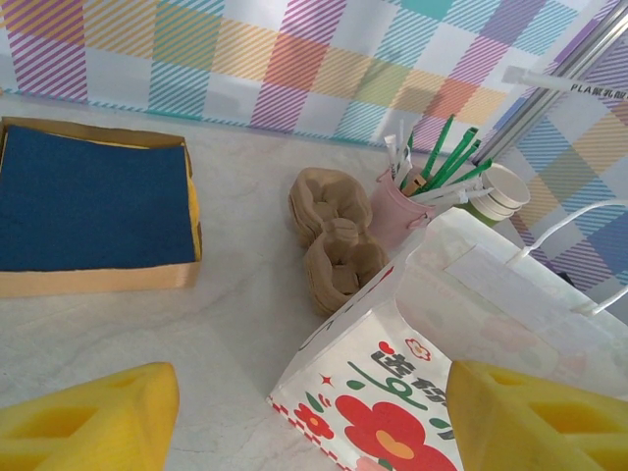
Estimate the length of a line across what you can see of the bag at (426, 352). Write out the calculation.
Actual span: about 29.4 cm
Endpoints: (287, 417), (571, 286)
Span in pixels = sqrt((571 - 287)^2 + (417 - 286)^2) = 313 px
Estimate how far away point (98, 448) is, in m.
0.061
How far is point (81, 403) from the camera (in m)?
0.070
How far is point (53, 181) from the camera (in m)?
0.440
